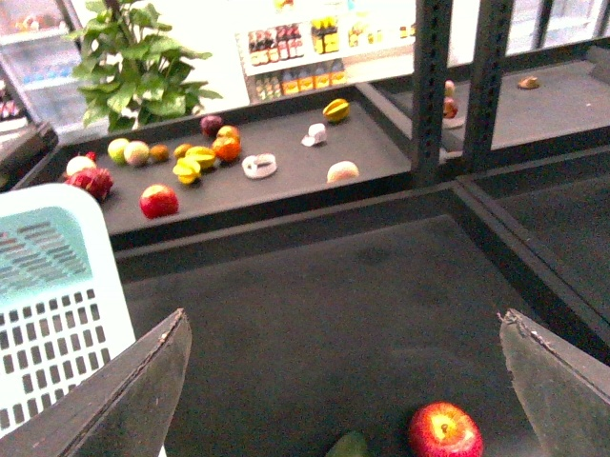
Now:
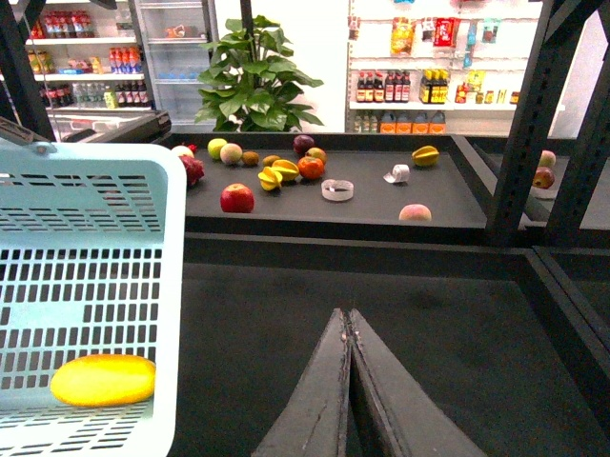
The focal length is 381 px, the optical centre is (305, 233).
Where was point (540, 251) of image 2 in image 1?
[464, 181]
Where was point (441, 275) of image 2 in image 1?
[382, 227]
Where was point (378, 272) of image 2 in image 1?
[323, 240]
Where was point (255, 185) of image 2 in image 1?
[173, 181]
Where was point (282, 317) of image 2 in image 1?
[242, 312]
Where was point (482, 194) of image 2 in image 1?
[399, 137]
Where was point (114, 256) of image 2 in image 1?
[39, 312]
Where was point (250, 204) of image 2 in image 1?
[174, 204]
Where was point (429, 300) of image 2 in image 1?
[377, 254]
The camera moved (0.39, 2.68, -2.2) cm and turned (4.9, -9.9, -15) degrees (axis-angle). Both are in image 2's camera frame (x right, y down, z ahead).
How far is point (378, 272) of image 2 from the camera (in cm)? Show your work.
Match in image 1: (323, 240)
Lens distortion: small
Corrected for the turn = (323, 240) rotated by (-4.9, 9.9, 15) degrees = (383, 286)
Parallax in y = 286 - 272 = 14 px
Pixels from centre = 286 - 233 = 53 px
Depth = (focal length * move down - pixels from centre * move ahead) / parallax = (381 * 2.68 - 53 * (-2.2)) / 14 = (1021.08 - (-116.6)) / 14 = 1137.68 / 14 = 81.3 cm
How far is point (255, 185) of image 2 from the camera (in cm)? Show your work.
Match in image 1: (173, 181)
Lens distortion: small
Corrected for the turn = (173, 181) rotated by (-4.9, 9.9, 15) degrees = (256, 193)
Parallax in y = 193 - 185 = 8 px, too small to triangulate
Depth by eye ~ 131.5 cm
